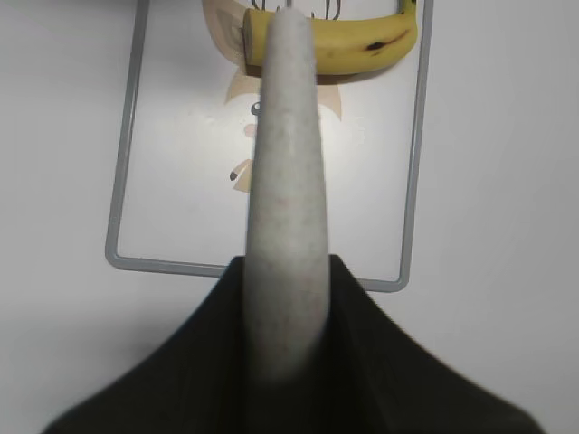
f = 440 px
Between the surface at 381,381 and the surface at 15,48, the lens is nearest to the surface at 381,381.
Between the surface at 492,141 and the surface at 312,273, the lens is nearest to the surface at 312,273.
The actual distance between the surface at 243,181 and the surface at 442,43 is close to 8 inches.
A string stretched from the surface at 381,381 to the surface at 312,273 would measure 1 inch.
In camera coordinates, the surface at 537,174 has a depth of 14 inches.
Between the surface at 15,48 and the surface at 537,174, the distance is 16 inches.
